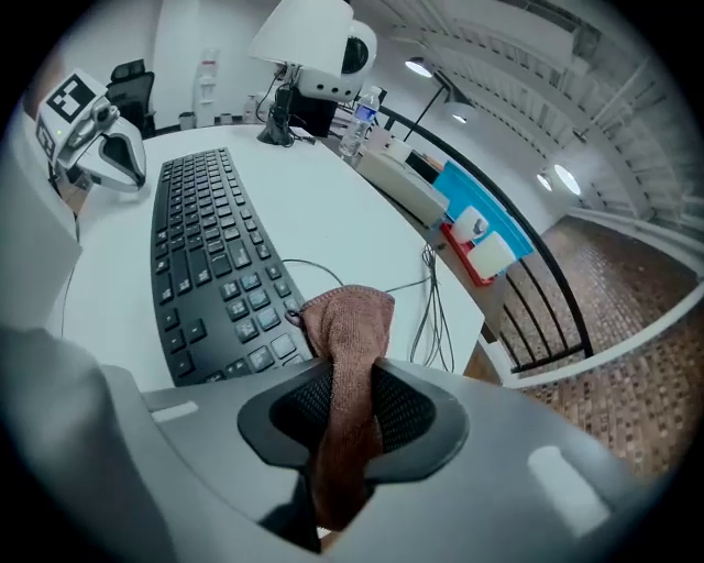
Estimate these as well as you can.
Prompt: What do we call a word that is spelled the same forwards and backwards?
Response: It is called a palindrome.

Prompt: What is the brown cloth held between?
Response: The gripper's jaws

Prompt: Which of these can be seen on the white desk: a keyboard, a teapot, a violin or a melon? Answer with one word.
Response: Keyboard

Prompt: The point at 404,197: less than 500mm from camera?
Response: Yes

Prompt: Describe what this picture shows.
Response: A gripper holds a brown cloth over a white desk with a black keyboard, while another gripper, a lamp and a water bottle are seen farther back.

Prompt: i need the depth for the brown cloth @ 350,330
Report lengths in millimeters.
Response: 109

Prompt: Which object has the greater depth, the point at 381,130 or the end keys @ 259,346?
Response: point at 381,130

